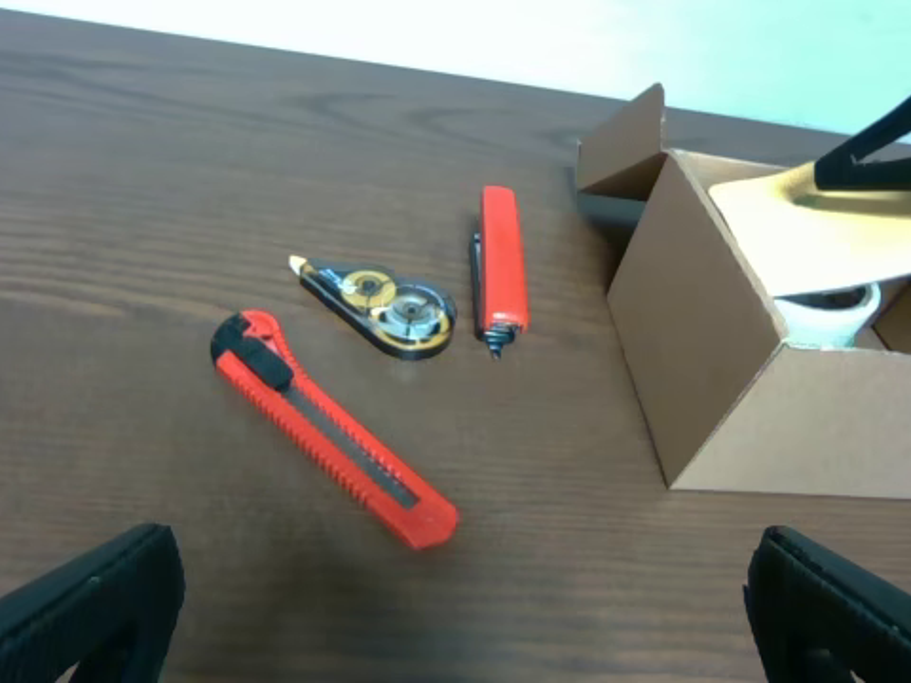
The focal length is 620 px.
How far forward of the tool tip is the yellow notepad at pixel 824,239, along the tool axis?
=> 19.5 cm
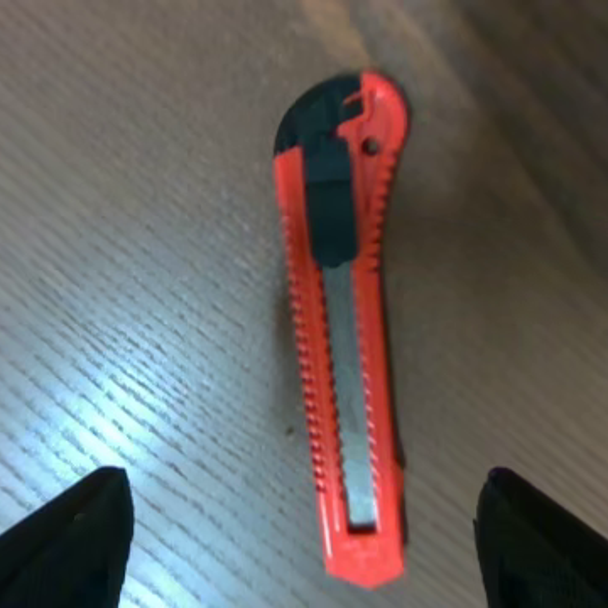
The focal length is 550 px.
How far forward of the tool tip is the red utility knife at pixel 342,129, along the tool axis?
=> 8.3 cm
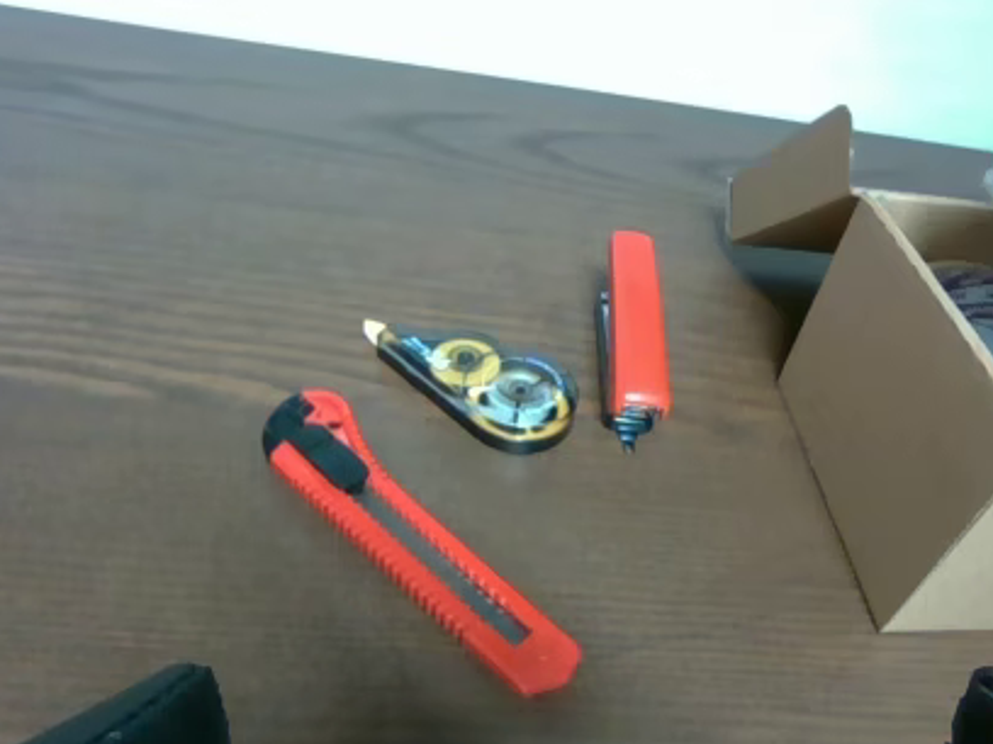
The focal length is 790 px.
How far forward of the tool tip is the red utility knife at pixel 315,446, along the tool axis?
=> 17.6 cm
